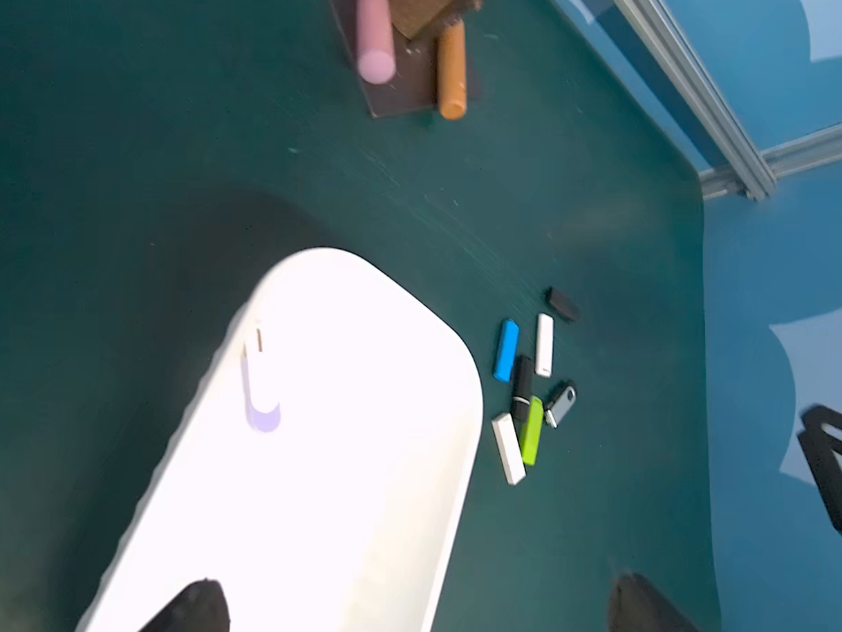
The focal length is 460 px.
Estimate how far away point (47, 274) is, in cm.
21.1
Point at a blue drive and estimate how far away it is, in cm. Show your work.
Position in the image: (510, 327)
Endpoints: (501, 381), (512, 321)
Apparent size = sqrt((512 - 501)**2 + (381 - 321)**2) = 61 px
Physical size ~ 5.1 cm
Depth = focal length * physical size / apparent size = 460 * 5.1 / 61 = 38.5 cm
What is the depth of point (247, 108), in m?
0.28
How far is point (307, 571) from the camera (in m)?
0.28
